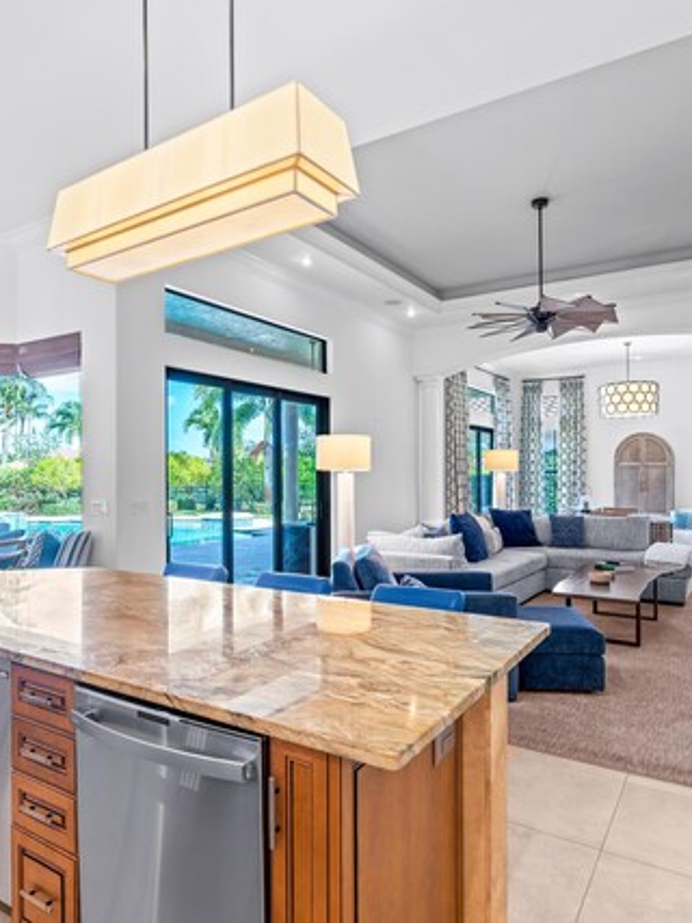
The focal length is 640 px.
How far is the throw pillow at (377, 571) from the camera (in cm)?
402.7
